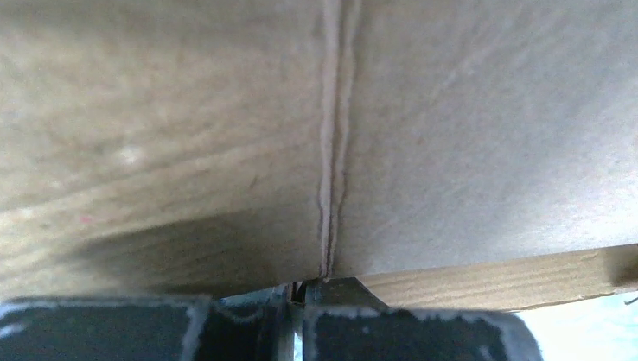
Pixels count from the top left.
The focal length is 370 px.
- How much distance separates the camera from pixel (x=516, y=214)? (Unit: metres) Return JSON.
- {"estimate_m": 0.080}
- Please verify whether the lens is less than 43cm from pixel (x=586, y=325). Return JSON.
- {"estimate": true}
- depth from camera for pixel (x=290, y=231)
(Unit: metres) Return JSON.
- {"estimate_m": 0.072}
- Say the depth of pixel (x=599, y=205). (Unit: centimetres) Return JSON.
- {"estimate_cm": 8.2}
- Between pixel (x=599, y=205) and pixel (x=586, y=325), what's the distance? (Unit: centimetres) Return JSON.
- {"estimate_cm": 22.4}
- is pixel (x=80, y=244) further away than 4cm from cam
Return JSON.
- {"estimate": true}
